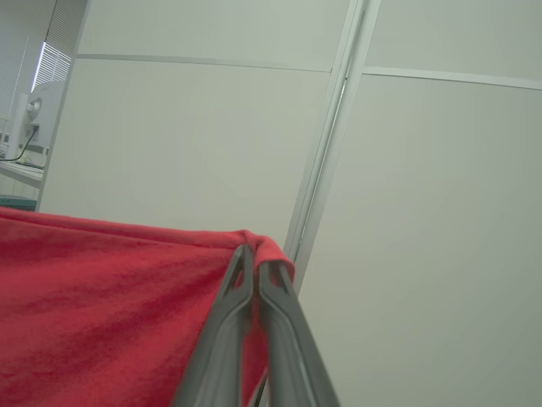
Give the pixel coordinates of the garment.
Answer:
(60, 306)

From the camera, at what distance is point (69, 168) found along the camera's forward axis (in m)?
0.969

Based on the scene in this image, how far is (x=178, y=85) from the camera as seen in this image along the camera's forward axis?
883 mm

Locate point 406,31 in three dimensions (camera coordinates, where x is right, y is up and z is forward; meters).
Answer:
(0.315, 0.400, 0.699)

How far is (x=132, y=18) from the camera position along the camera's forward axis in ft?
3.253

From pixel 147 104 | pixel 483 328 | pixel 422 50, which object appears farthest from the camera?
pixel 147 104

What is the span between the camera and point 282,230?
71.4 cm

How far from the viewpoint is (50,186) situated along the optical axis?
0.984 metres

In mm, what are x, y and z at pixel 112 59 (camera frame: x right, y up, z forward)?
(-565, 512, 988)

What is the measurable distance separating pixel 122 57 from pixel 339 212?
2.986 ft

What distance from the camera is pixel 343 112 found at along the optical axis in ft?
2.351

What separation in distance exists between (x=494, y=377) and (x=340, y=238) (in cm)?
40.4

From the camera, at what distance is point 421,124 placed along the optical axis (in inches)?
26.05

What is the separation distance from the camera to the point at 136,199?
860 millimetres

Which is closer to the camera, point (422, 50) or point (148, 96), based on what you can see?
point (422, 50)

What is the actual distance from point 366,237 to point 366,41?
47.7 cm

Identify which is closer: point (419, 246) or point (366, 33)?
point (419, 246)

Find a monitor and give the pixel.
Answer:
[26, 124]

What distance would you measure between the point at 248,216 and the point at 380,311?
0.388 metres
